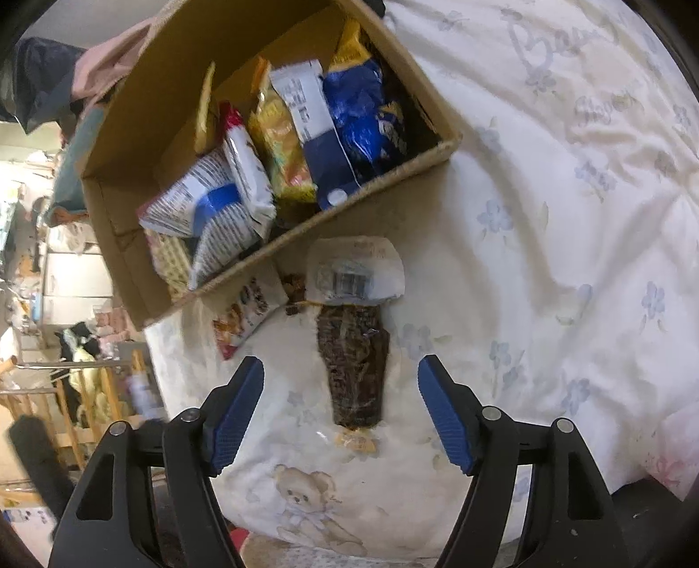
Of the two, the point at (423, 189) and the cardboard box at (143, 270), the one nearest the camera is the point at (423, 189).
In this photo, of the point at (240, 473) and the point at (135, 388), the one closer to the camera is the point at (240, 473).
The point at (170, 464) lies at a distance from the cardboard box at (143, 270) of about 0.239 m.
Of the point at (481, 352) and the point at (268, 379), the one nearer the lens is the point at (481, 352).
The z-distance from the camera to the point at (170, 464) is 0.047 m.
